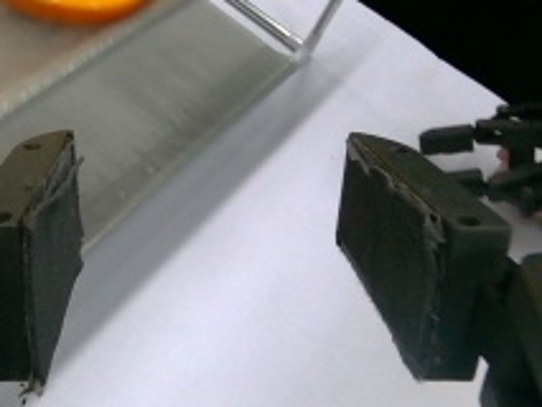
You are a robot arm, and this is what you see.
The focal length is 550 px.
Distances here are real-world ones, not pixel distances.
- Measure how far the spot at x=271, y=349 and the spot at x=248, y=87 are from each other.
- That's roughly 8.6 inches.
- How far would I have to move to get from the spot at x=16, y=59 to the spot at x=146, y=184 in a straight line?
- Around 8.1 inches, point to point.
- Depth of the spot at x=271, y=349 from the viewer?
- I'd estimate 14.1 inches.
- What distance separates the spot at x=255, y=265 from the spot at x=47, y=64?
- It comes to 9.1 inches.
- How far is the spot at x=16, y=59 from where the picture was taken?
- I'd say 7.0 inches.
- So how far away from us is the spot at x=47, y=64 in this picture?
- Roughly 7.1 inches.
